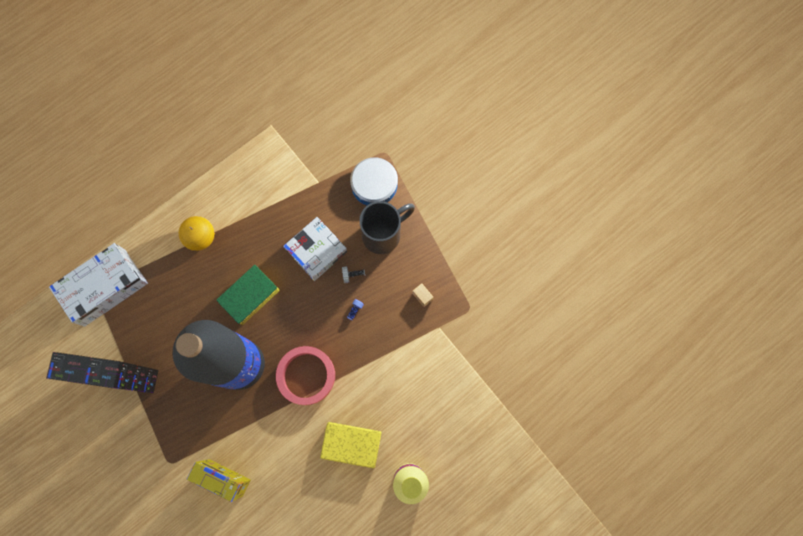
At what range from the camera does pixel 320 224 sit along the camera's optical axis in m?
1.23

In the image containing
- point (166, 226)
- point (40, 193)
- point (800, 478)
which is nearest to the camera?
point (166, 226)

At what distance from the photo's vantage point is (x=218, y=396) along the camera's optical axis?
1.19 meters

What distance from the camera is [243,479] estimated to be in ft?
3.71

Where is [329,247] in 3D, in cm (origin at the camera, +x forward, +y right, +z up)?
(121.8, -12.8, 3.6)

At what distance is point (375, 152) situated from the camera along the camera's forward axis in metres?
1.95

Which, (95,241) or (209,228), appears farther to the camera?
(95,241)

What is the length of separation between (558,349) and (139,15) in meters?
1.54

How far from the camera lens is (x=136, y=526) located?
3.742ft

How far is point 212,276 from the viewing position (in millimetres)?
1234

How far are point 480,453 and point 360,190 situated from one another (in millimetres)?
505

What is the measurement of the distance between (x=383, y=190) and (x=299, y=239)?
0.574 ft

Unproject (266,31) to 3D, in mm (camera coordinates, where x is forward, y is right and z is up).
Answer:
(2025, -398, 696)

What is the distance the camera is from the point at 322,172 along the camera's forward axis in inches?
76.00

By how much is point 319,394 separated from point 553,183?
1.05m

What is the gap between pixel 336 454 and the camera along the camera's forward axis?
114.5 centimetres

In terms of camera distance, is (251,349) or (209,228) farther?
(209,228)
